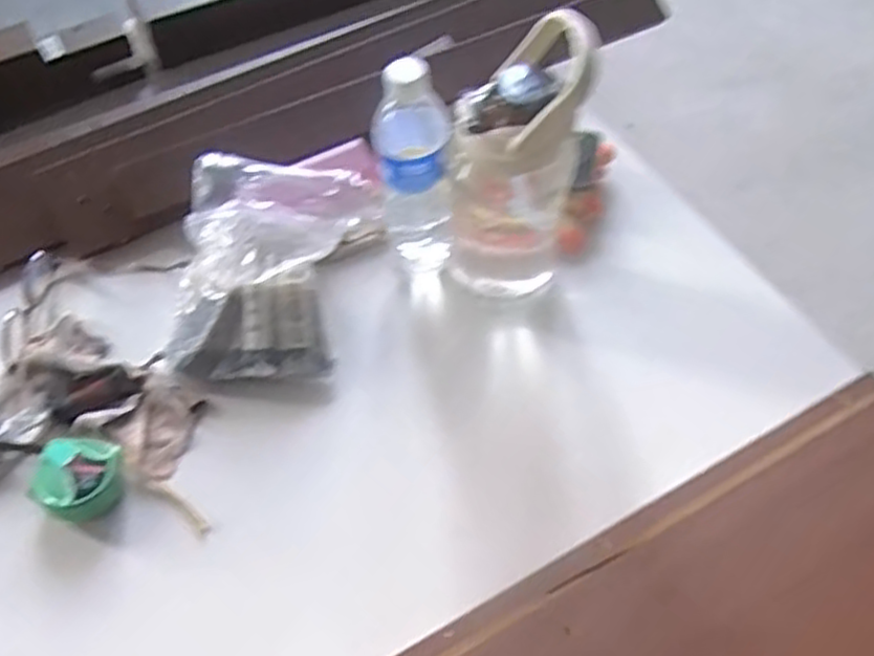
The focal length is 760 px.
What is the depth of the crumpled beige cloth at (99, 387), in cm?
68.9
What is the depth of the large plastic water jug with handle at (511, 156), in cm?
66.2
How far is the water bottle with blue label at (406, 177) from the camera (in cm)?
68.6
